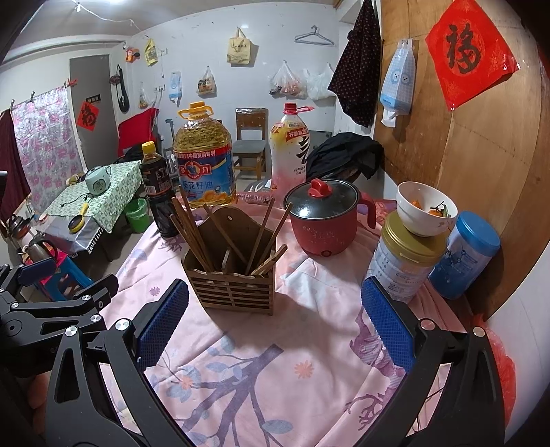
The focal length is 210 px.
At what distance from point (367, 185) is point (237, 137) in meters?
1.863

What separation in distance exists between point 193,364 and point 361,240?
46.4 cm

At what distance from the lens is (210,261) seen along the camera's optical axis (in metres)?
0.344

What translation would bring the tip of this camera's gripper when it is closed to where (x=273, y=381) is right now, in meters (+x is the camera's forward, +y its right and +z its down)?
(0.138, -0.006, 0.222)

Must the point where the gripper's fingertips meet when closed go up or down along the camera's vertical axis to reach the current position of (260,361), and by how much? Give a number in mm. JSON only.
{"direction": "down", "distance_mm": 201}

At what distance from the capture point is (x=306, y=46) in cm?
170.1

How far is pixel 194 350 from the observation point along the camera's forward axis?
0.994ft

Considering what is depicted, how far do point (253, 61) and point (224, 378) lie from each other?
256.8 centimetres

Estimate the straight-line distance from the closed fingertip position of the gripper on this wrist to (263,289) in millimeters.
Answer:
203

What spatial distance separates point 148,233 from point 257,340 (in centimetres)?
44.9

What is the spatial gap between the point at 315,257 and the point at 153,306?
0.438 metres

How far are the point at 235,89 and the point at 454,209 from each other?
8.077 ft

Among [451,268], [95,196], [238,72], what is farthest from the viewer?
[238,72]

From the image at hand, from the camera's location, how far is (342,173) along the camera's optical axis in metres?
0.916

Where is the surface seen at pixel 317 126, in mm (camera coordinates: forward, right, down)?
(2301, 495, -1106)

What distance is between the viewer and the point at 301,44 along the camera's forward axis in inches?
66.74

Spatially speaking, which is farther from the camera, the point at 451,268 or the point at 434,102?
the point at 434,102

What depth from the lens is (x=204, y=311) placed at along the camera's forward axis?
372 mm

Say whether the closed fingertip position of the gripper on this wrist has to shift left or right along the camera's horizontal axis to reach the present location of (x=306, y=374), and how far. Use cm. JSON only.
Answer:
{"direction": "right", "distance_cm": 4.9}

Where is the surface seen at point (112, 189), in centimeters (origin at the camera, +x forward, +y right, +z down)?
(130.1, -130.1, -24.0)

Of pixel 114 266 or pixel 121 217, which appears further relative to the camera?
pixel 121 217

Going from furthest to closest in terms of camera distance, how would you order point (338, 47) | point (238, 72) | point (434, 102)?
point (238, 72) > point (338, 47) > point (434, 102)

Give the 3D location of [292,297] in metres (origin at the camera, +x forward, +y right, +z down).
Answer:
(0.402, 0.032, 0.156)

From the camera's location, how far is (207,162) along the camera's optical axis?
1.660 feet

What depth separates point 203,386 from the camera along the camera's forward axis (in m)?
0.249

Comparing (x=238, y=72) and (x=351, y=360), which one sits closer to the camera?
(x=351, y=360)

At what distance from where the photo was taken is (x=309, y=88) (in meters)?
1.959
